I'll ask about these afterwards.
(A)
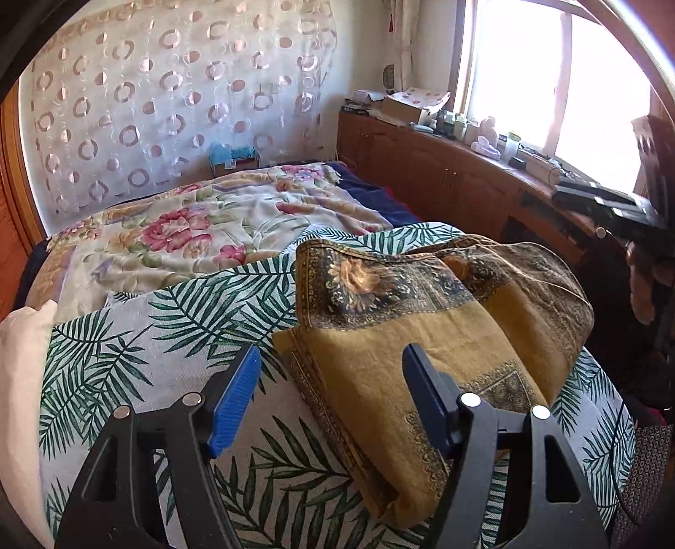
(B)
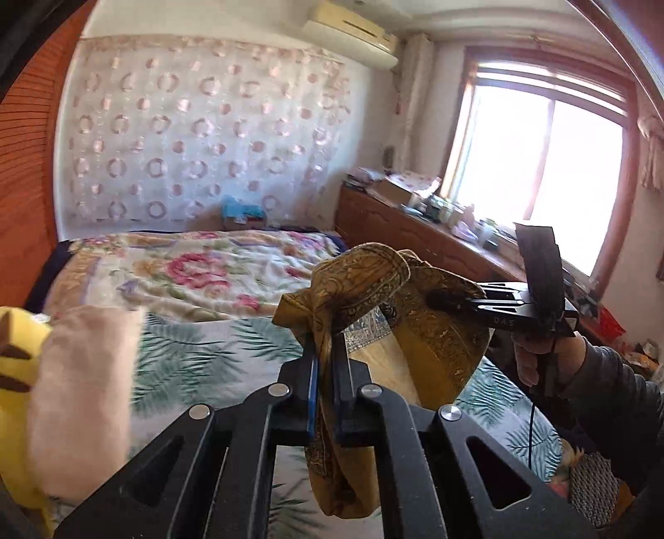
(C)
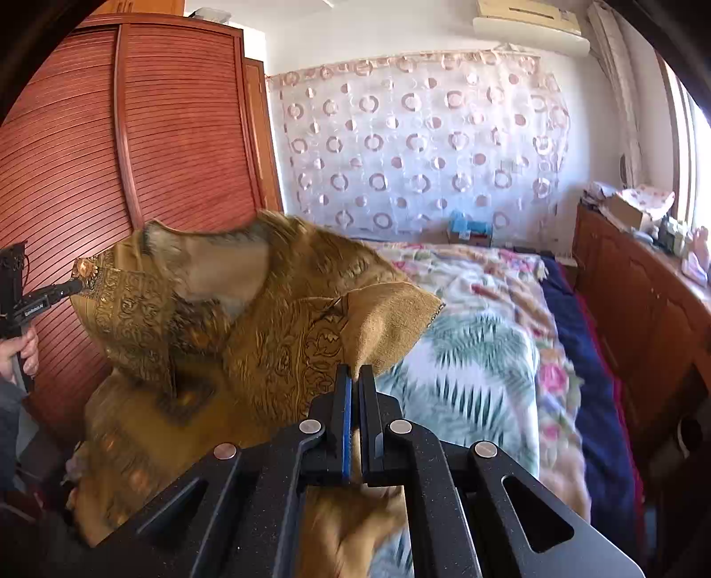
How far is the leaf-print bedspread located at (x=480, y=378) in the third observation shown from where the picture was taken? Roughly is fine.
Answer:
31 centimetres
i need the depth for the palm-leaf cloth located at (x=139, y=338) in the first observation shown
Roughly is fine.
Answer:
18 centimetres
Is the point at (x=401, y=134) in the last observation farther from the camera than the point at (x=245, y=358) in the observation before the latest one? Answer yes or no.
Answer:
yes
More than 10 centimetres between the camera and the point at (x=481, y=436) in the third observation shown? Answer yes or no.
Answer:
yes
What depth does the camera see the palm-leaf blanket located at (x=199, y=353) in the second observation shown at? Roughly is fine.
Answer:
30 centimetres
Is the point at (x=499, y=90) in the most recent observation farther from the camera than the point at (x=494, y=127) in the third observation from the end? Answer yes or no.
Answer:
yes
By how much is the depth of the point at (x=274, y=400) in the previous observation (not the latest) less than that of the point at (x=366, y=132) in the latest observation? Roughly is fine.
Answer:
167 centimetres
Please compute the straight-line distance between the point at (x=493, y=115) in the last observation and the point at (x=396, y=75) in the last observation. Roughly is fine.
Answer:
73 centimetres
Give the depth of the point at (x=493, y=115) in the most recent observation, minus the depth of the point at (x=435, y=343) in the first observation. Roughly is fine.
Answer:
122 centimetres
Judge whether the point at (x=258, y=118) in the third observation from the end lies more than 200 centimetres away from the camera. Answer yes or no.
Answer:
no
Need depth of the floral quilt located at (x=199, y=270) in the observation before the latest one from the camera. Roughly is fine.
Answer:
92 centimetres
